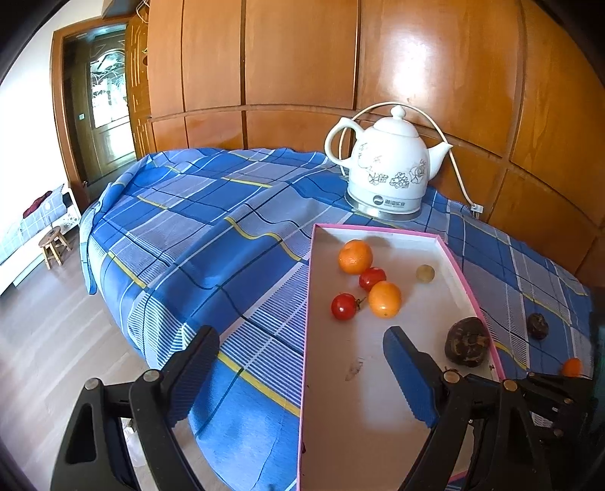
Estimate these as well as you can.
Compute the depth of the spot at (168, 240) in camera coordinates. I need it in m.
0.333
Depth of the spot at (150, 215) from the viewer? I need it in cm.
39.7
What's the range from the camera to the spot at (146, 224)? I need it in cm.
37.2
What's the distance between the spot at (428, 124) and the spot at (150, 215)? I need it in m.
0.639
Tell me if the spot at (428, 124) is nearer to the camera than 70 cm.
Yes
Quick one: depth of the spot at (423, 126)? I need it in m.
0.416
